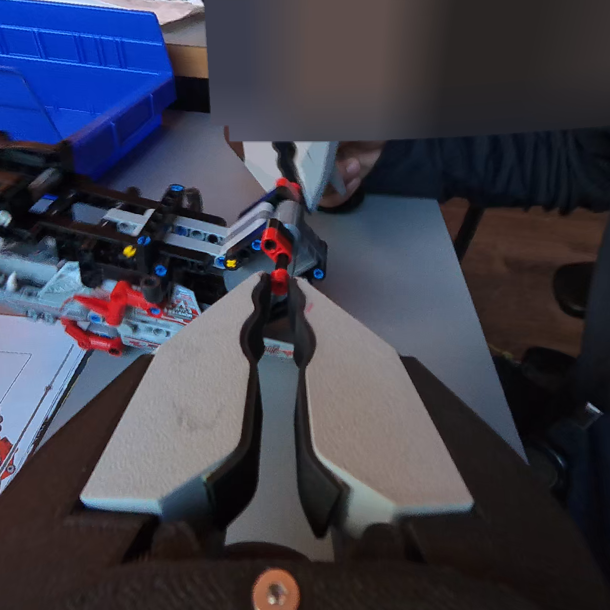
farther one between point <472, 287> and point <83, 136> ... point <472, 287>
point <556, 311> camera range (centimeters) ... 134.8
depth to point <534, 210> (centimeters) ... 181.9
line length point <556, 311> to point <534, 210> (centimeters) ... 66.4
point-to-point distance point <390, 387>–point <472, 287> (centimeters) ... 142.0
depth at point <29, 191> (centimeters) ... 15.7
